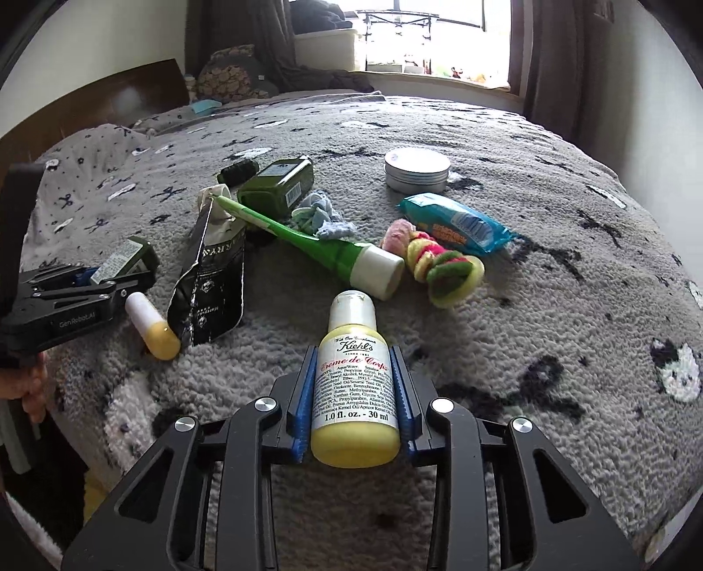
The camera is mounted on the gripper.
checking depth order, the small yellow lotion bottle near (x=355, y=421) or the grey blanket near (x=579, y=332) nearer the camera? The small yellow lotion bottle, it seems.
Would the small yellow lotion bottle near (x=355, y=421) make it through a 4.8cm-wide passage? Yes
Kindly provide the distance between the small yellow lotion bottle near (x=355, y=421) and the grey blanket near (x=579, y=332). About 15.1cm, straight-line.
